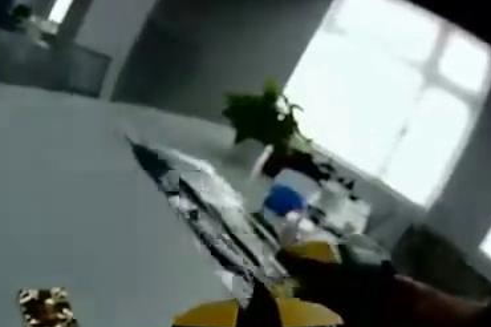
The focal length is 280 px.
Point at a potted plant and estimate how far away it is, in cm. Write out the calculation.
Location: (262, 117)
Opposite edges: (235, 138), (297, 121)
Apparent size = √((297 - 235)² + (138 - 121)²) = 64 px
Real size ≈ 27.6 cm
Distance from the camera = focal length · real size / apparent size = 280 · 27.6 / 64 = 120.8 cm
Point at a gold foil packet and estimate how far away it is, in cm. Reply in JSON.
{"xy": [45, 309], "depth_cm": 22.5}
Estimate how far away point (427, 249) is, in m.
1.841
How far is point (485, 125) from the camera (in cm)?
179.2
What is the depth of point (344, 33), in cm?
227.9
